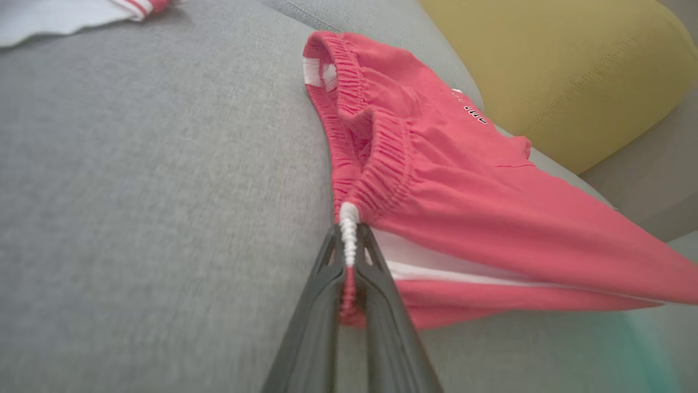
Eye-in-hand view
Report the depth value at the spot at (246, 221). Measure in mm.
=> 120
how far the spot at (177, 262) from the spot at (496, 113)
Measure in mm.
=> 759
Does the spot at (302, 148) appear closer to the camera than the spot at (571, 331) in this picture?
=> yes
